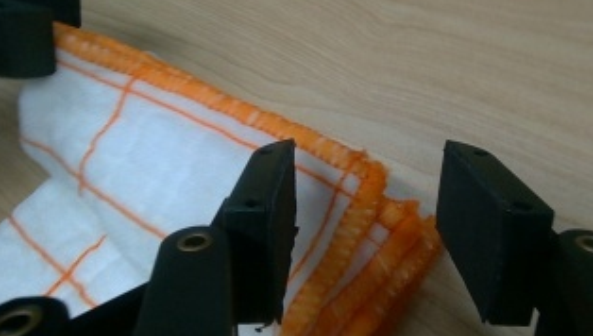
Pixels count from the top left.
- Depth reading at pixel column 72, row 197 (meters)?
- approximately 0.163 m
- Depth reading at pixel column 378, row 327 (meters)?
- approximately 0.117 m
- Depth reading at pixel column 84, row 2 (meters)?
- approximately 0.264 m
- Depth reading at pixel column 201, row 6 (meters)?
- approximately 0.228 m
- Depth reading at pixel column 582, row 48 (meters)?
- approximately 0.148 m
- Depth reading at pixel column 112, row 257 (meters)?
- approximately 0.149 m
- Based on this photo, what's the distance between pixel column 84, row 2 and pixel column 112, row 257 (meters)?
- approximately 0.191 m
